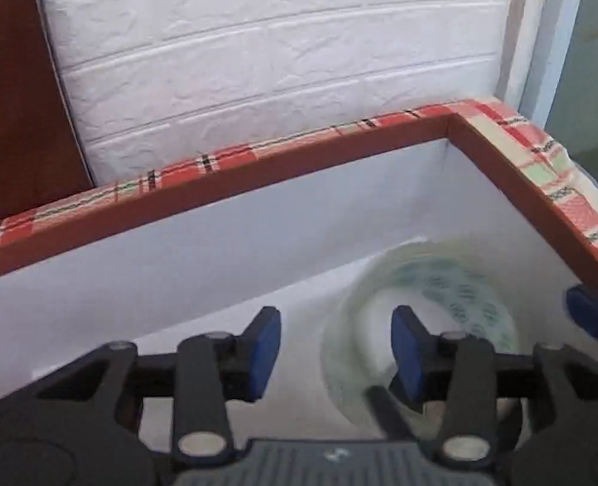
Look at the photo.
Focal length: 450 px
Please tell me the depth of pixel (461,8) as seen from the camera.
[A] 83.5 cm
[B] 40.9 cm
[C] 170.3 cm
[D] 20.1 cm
[B]

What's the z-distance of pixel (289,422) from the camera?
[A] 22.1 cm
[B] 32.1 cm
[A]

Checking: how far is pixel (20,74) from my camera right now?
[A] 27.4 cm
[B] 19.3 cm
[A]

